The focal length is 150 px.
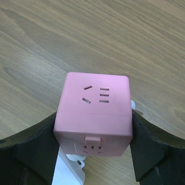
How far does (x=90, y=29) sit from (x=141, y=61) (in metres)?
0.090

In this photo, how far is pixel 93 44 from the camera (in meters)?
0.225

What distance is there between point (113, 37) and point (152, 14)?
0.228ft

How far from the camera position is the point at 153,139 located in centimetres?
7.3

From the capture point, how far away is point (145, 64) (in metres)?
0.222

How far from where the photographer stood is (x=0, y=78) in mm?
226

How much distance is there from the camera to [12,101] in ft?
0.734

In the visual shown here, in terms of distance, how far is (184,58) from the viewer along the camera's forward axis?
0.724 ft

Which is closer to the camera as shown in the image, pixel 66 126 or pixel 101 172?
pixel 66 126

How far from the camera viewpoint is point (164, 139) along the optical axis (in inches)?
2.92

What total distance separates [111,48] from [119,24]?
0.038 metres

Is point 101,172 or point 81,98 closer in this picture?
point 81,98

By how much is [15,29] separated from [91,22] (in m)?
0.112

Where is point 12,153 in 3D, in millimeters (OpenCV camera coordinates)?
(-35, 27, 68)

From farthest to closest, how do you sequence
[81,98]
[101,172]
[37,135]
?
[101,172] > [81,98] > [37,135]

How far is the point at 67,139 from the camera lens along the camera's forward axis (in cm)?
12.1

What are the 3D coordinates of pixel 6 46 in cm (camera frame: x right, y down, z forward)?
(-12.6, -6.8, 22.8)

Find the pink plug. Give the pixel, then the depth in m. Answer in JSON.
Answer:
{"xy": [93, 107], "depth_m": 0.118}
